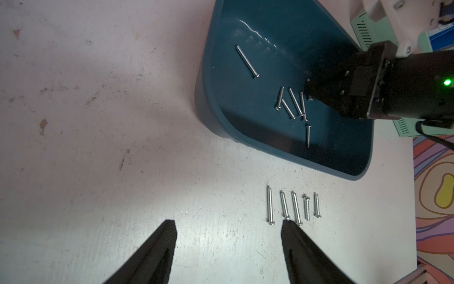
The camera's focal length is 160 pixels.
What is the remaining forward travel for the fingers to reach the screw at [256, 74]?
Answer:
152 millimetres
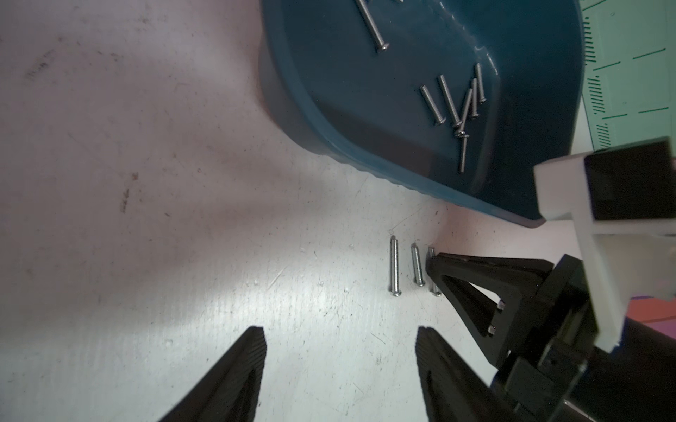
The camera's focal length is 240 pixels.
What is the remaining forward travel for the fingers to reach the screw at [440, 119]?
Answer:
142 millimetres
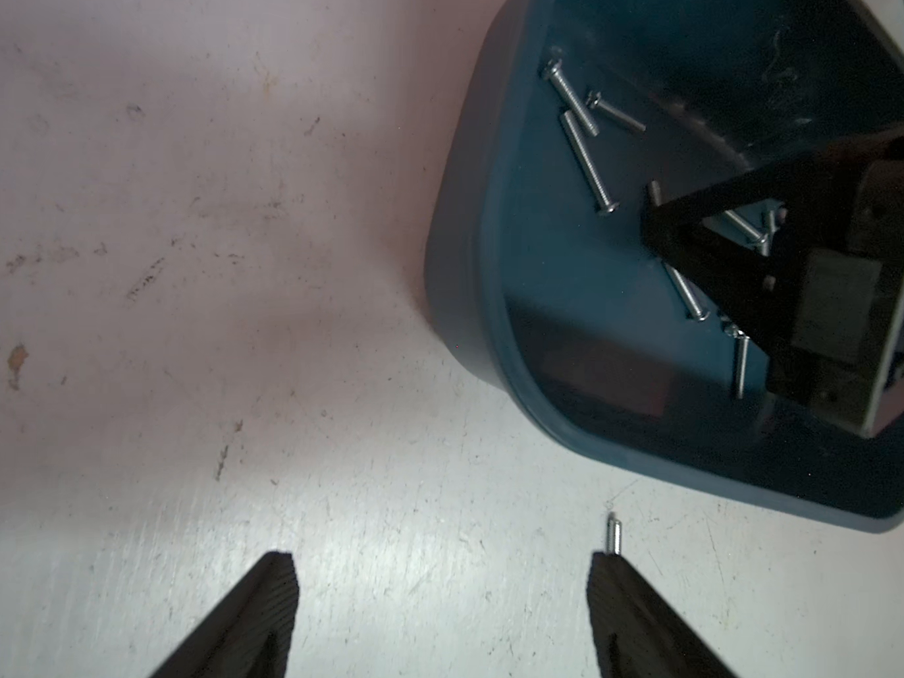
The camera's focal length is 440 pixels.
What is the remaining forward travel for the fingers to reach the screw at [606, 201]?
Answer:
126 millimetres
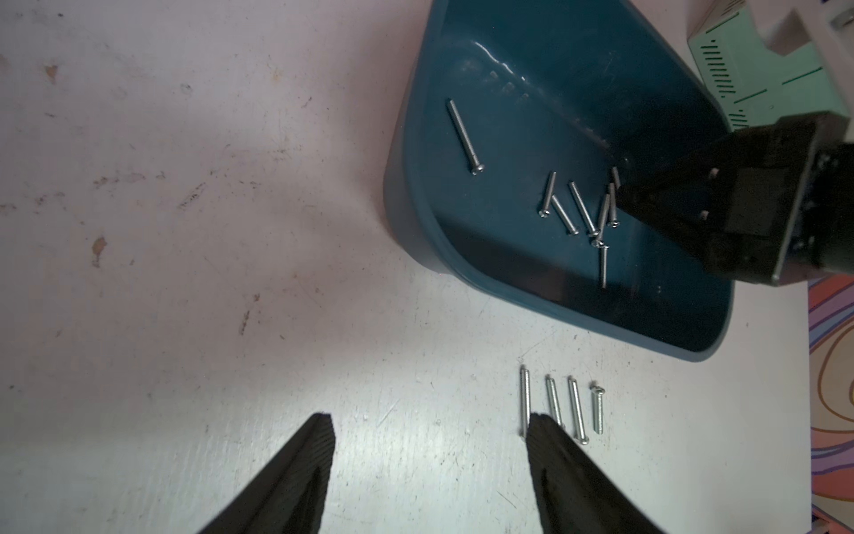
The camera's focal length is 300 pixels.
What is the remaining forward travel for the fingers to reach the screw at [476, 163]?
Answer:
127 millimetres
